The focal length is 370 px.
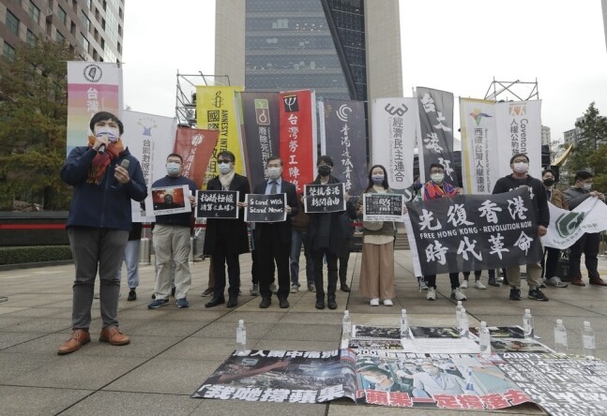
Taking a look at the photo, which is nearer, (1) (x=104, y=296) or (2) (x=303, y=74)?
(1) (x=104, y=296)

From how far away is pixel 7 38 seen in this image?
29703 millimetres

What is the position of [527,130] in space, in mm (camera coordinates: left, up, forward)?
(-4359, 1505, 7148)

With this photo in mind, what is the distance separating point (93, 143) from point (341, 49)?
54212 mm

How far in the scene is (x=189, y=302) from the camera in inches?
223

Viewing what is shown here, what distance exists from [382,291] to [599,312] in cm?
269

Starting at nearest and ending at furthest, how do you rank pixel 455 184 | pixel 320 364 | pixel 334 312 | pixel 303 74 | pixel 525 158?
pixel 320 364 < pixel 334 312 < pixel 525 158 < pixel 455 184 < pixel 303 74

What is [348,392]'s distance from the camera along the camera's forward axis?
7.41 feet

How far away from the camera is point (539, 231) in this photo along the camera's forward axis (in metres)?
5.50

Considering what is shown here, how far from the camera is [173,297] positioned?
6.00 m

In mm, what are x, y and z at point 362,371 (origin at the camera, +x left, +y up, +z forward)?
(-422, -1169, 2625)

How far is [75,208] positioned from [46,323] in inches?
71.9

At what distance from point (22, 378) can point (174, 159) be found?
3.35 metres

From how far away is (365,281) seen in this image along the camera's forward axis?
5.32 m

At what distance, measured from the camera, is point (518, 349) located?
3.08 m

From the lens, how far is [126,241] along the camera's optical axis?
3.81m

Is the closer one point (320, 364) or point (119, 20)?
point (320, 364)

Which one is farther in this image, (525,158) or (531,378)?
(525,158)

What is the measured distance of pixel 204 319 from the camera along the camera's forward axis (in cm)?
445

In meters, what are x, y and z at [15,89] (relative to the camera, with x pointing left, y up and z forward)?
(14.31, 5.89, 18.27)

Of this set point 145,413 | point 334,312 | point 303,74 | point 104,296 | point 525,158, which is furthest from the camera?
point 303,74

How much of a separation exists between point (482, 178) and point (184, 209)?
18.2 ft

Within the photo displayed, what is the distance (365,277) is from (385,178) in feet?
4.85
